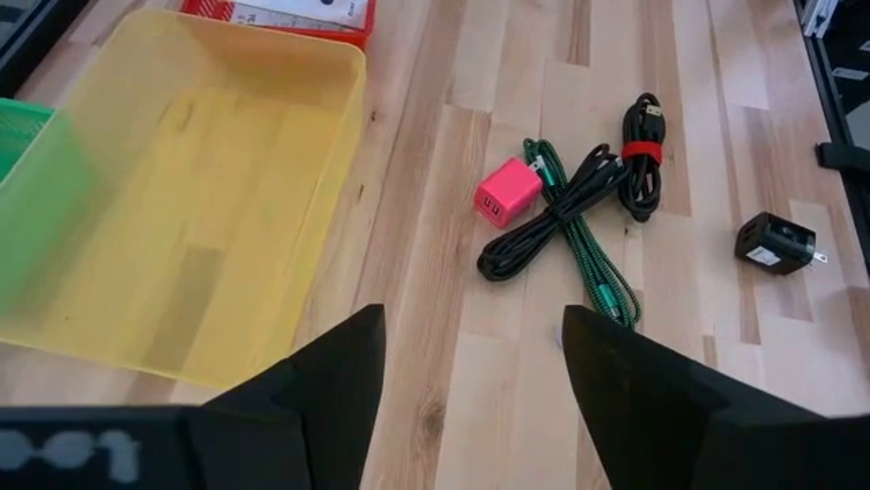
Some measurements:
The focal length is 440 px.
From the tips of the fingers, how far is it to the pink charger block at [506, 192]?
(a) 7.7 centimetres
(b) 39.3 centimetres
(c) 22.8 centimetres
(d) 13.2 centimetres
(c) 22.8 centimetres
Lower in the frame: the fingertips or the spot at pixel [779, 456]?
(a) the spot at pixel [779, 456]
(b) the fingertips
(a) the spot at pixel [779, 456]
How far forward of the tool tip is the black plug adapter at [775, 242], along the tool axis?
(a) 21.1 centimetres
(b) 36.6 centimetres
(a) 21.1 centimetres
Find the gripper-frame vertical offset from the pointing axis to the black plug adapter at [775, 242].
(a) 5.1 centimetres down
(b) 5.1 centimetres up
(a) 5.1 centimetres down
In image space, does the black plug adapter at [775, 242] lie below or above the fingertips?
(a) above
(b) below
(a) above
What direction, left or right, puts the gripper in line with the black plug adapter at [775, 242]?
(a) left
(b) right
(b) right
